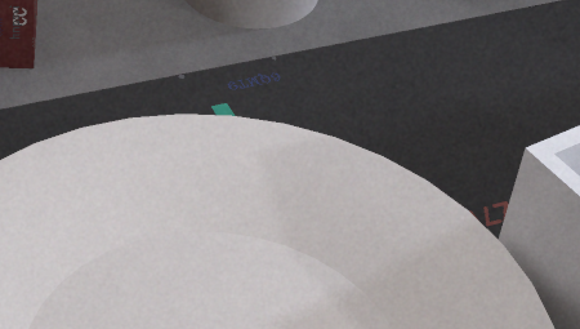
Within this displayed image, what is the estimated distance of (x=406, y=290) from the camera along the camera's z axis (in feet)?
1.739

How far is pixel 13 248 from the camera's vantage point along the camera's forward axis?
51.9cm

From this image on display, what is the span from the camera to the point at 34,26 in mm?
594

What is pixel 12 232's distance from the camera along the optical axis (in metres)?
0.522

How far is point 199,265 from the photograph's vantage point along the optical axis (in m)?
0.533

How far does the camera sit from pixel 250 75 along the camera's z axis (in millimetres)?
623

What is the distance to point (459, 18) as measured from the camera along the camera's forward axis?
0.671 metres

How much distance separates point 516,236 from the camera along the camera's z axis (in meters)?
0.531

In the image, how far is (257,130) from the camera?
1.868 feet
